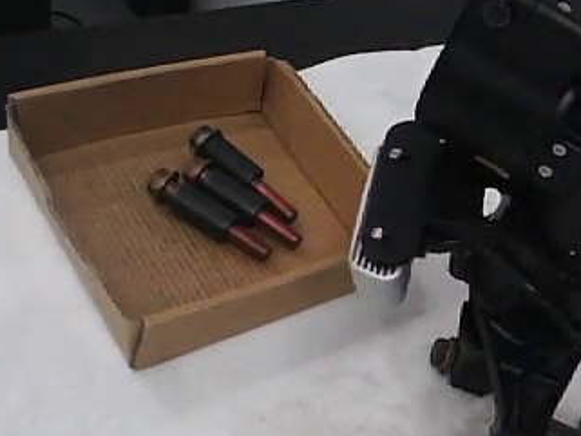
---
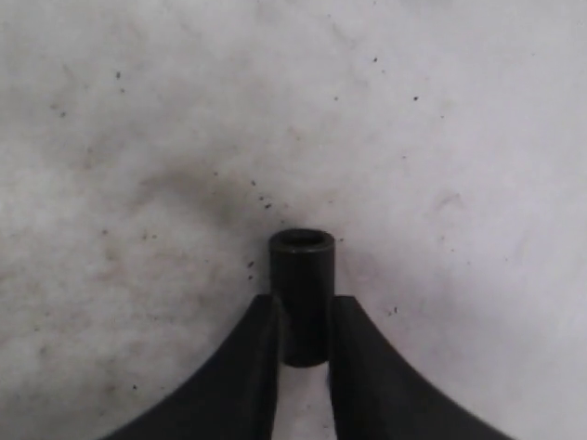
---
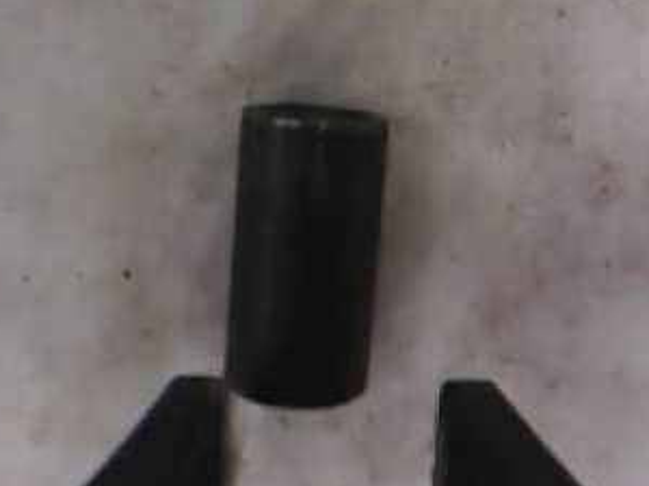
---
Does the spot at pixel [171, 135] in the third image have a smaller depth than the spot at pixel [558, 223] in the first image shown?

yes

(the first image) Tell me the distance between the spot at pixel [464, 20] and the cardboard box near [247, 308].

18.3 centimeters

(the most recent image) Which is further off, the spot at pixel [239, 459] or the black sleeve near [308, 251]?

the spot at pixel [239, 459]

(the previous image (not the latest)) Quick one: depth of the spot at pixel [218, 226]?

12.2 centimeters

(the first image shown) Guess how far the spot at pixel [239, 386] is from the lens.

43.0 centimeters

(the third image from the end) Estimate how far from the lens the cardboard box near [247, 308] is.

43.0 centimeters

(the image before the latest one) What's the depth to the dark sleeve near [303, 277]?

11.6 centimeters

